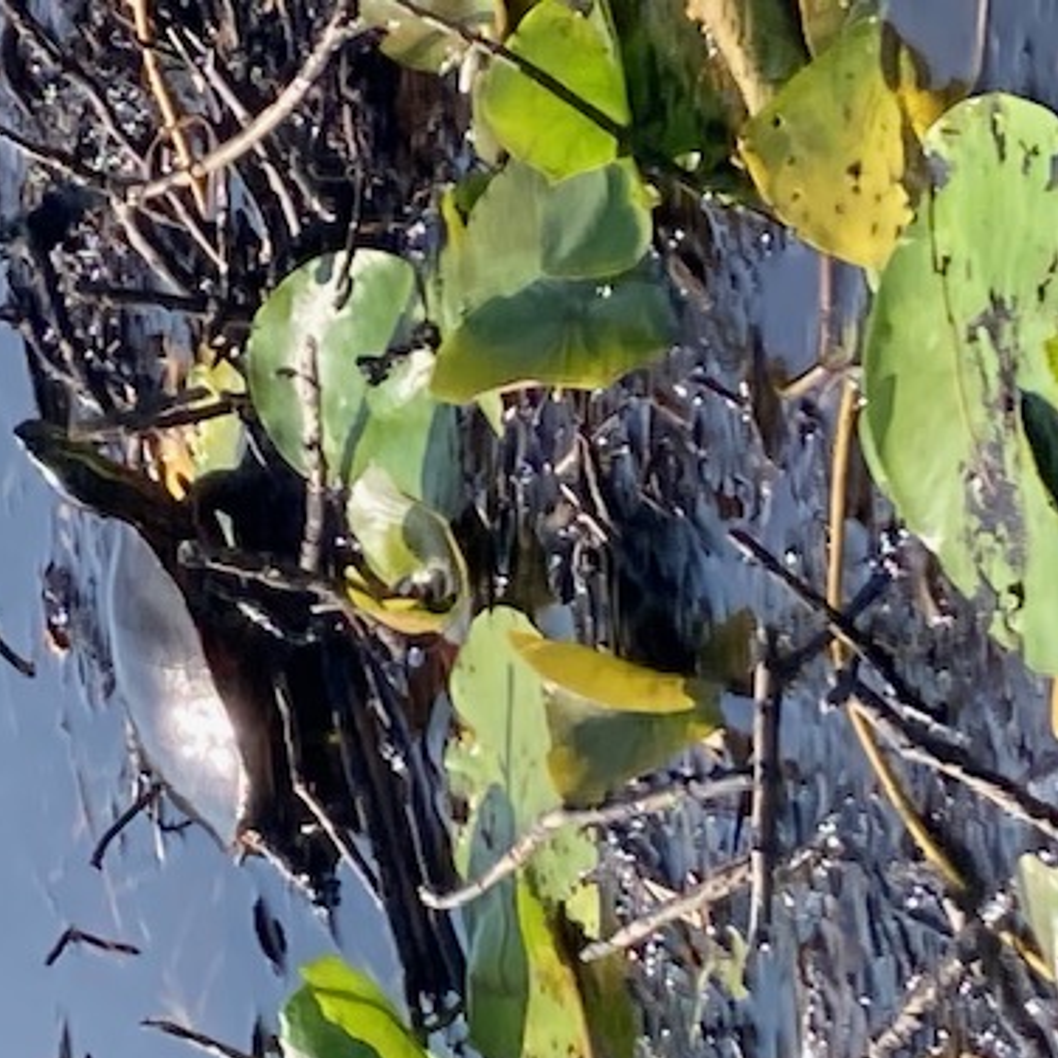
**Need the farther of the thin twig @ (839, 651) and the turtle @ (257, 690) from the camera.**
the turtle

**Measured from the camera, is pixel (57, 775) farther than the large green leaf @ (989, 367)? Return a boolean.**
true

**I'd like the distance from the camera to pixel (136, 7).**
112.0 centimeters

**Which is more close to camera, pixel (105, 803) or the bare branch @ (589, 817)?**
the bare branch @ (589, 817)

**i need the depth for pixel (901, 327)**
85.9 centimeters

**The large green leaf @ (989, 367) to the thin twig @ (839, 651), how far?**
12.6 centimeters

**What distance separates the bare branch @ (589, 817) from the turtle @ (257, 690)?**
18.3 centimeters

